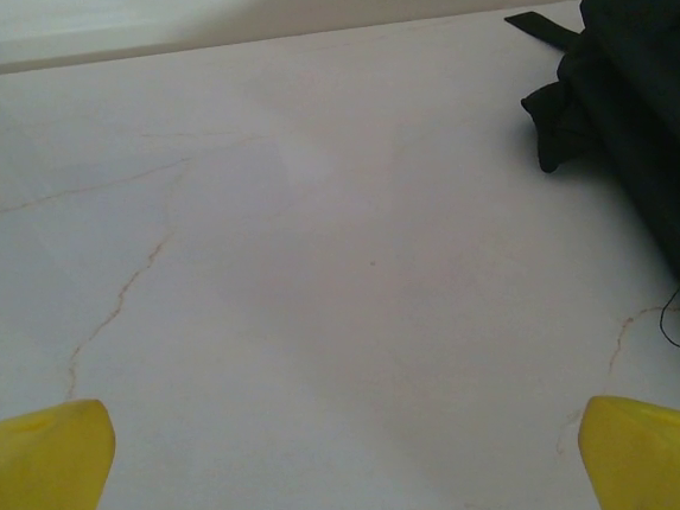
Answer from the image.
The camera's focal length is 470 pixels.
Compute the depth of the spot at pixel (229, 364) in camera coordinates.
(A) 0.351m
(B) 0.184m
B
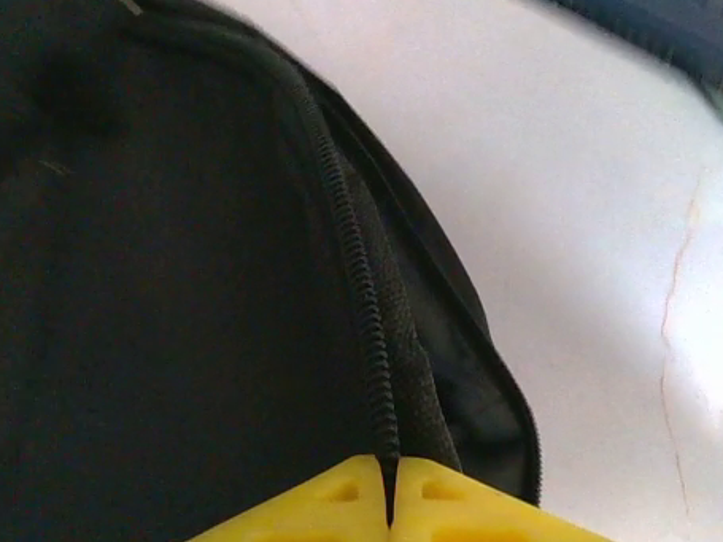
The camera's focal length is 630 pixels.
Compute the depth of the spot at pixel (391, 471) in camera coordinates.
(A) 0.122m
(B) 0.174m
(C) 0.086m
C
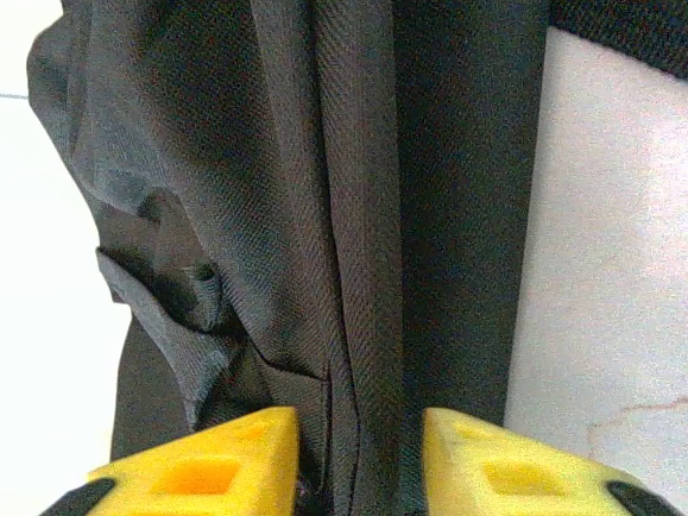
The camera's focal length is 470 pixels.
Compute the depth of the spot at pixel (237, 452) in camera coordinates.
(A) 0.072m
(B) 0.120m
A
